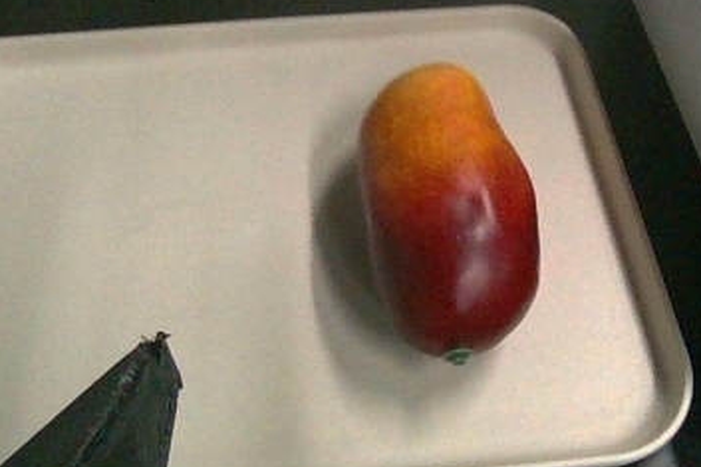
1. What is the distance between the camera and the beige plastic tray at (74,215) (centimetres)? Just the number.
31.8
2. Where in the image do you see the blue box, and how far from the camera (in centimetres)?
Can't see any blue box.
